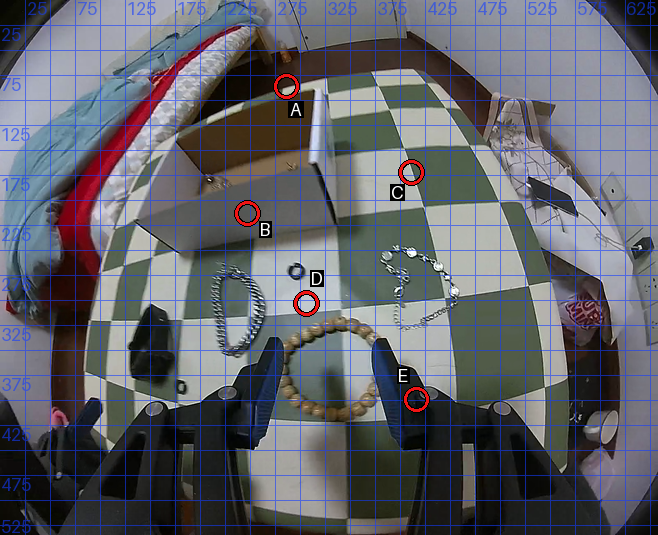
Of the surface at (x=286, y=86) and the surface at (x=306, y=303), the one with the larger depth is the surface at (x=286, y=86).
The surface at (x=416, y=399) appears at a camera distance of 70 millimeters.
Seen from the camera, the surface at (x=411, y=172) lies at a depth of 211 millimeters.
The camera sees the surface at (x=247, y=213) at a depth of 187 millimeters.
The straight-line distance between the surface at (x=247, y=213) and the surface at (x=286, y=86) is 1536 millimeters.
